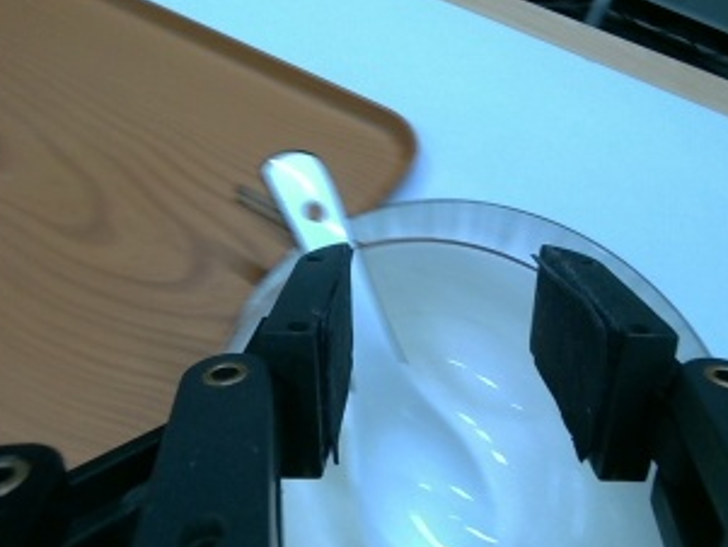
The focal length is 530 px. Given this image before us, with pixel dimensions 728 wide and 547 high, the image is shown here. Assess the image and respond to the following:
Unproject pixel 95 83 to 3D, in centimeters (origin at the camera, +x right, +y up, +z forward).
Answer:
(-15.2, 10.8, 30.6)

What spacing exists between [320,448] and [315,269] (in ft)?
0.10

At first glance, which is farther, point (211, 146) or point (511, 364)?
point (211, 146)

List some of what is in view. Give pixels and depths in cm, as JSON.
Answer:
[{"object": "white spoon", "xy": [303, 206], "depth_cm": 14.8}, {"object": "white bowl", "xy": [504, 364], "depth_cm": 17.3}, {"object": "wooden tray", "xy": [44, 185], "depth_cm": 25.9}]

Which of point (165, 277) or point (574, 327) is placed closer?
point (574, 327)

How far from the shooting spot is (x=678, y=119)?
0.33 meters

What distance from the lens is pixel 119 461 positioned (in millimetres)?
68

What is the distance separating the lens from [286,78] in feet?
1.03

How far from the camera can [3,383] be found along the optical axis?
7.94 inches

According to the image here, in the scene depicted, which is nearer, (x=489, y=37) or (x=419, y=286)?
(x=419, y=286)

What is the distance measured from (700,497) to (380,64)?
32.1cm

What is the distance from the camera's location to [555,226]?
22.4 cm

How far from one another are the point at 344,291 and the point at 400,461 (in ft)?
0.27

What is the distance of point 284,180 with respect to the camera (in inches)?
5.88

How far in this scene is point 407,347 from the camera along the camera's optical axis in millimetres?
182

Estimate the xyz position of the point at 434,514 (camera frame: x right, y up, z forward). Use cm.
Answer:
(2.1, -7.2, 15.6)

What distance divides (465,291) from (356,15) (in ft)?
0.90

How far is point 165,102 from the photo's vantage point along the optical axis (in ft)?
0.98
